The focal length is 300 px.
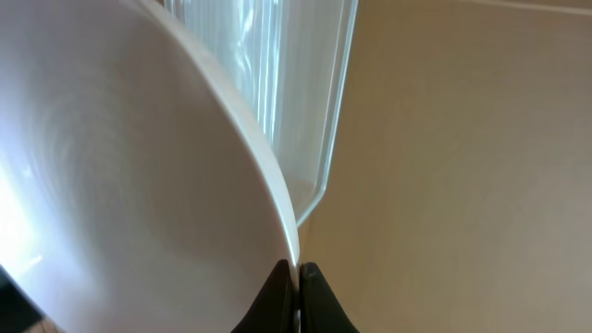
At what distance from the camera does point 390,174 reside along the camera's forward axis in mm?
674

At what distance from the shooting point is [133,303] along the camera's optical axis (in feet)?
0.485

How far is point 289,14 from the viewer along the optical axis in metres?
0.397

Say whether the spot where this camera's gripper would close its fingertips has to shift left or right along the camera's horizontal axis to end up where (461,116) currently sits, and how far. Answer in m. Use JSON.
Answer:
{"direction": "right", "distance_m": 0.314}

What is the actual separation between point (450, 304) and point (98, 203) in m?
0.788

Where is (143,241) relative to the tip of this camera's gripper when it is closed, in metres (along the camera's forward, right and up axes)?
(0.044, -0.071, -0.001)

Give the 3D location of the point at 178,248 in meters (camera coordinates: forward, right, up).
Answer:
(0.136, -0.054, -0.037)

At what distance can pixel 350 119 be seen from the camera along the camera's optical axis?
0.680 metres

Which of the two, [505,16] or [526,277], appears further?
[526,277]

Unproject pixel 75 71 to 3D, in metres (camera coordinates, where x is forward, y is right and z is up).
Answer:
(0.116, -0.087, 0.037)

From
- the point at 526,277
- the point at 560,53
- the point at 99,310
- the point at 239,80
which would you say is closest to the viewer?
the point at 99,310

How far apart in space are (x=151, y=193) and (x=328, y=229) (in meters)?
0.706

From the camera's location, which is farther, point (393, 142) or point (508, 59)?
point (393, 142)

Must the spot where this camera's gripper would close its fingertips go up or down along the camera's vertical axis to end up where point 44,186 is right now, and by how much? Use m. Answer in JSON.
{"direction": "up", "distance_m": 0.025}

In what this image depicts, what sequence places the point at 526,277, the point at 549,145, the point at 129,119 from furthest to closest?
the point at 526,277 > the point at 549,145 > the point at 129,119

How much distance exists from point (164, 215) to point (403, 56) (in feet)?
1.903

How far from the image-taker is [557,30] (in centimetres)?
47.4

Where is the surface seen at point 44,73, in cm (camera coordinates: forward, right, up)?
(11.7, -10.0, 3.7)

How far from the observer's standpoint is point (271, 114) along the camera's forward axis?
45.2 centimetres

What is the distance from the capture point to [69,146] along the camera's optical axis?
0.130 m

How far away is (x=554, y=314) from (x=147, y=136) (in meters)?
0.816

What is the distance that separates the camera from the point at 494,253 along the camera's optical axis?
0.620 meters

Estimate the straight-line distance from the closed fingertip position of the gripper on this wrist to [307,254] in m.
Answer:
0.807

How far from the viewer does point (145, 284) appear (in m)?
0.145

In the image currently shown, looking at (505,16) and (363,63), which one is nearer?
(505,16)

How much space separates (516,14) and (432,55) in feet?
0.446

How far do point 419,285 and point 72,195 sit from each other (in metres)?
0.762
